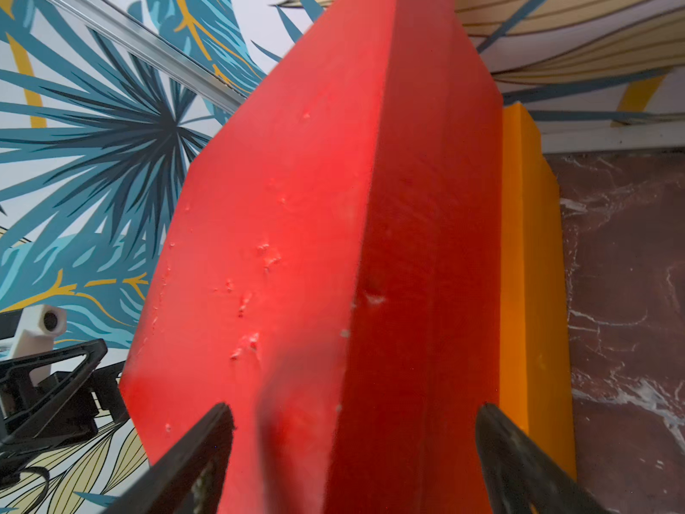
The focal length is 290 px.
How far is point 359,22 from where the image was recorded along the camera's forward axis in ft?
0.417

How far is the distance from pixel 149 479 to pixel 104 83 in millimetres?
568

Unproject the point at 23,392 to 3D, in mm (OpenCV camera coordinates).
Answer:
(-267, 106, 252)

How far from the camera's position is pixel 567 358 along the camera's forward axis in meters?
0.219

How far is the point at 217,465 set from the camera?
8.8cm

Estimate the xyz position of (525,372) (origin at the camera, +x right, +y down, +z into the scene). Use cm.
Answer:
(9.4, 5.5, 14.6)

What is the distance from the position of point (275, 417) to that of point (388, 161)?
90 millimetres

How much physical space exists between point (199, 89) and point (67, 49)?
16.5cm

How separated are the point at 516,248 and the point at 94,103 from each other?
1.916 feet

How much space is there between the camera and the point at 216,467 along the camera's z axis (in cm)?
8.8

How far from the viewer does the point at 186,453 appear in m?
0.074

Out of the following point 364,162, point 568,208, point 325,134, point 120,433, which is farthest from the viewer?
point 120,433

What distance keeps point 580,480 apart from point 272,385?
0.246 metres

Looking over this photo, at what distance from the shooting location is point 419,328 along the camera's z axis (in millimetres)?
104

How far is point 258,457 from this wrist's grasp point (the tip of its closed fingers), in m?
0.034

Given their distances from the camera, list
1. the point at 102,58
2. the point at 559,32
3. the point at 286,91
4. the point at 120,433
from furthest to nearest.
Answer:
the point at 120,433 → the point at 102,58 → the point at 559,32 → the point at 286,91

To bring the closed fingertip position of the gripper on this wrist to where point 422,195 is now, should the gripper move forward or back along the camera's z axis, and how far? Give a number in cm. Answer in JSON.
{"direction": "forward", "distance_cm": 1.8}

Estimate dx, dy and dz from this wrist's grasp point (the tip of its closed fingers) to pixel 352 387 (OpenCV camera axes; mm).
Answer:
(-1, -16, -15)

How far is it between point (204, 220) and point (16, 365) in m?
0.206

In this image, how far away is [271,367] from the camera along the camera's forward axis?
10.6 cm

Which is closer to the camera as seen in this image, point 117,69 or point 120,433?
point 117,69

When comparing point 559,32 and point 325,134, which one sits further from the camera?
point 559,32

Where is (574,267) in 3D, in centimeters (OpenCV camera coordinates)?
(19.7, 0.8, 23.9)

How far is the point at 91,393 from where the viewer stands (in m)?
0.342

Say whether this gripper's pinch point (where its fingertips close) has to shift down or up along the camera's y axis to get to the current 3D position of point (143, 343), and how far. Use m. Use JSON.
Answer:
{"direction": "down", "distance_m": 0.027}

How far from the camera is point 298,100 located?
15.7 cm

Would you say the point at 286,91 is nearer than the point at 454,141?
No
